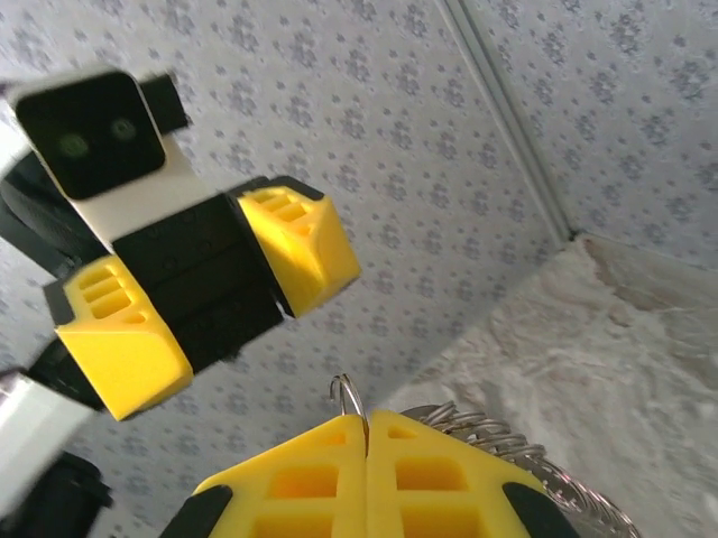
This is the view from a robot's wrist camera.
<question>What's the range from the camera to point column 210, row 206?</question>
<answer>19.4 centimetres</answer>
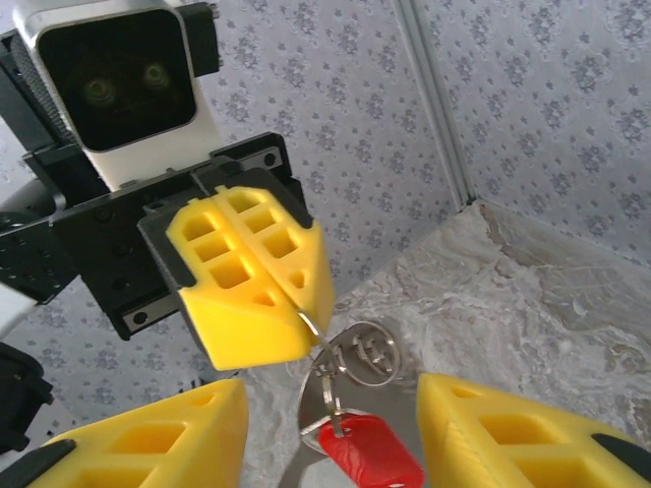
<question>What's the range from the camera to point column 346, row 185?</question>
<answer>81.4 centimetres</answer>
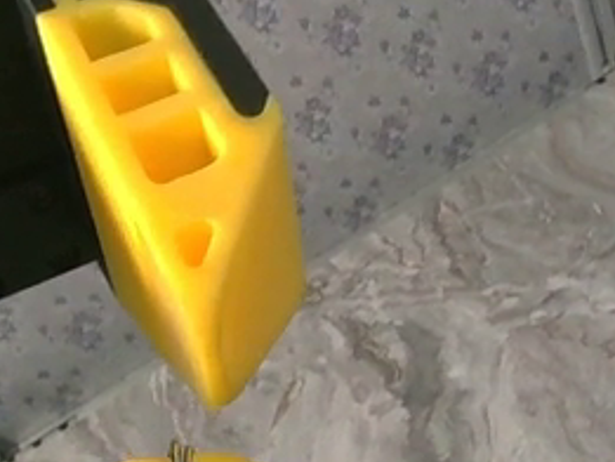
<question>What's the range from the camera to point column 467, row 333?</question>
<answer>75.0 centimetres</answer>
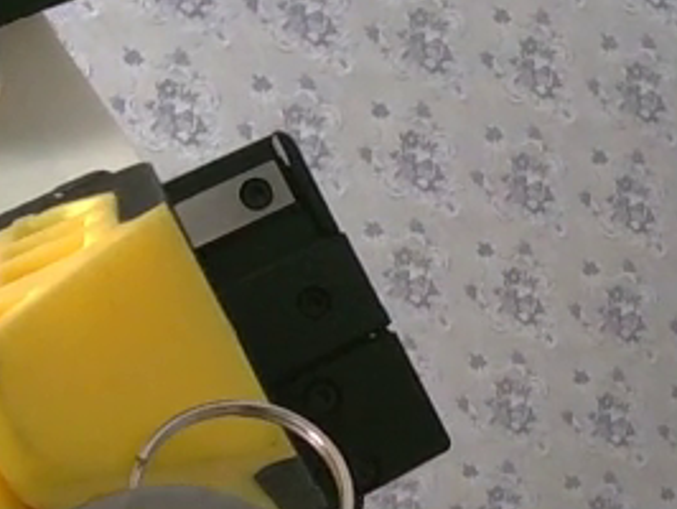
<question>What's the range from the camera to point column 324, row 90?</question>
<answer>74.6 centimetres</answer>
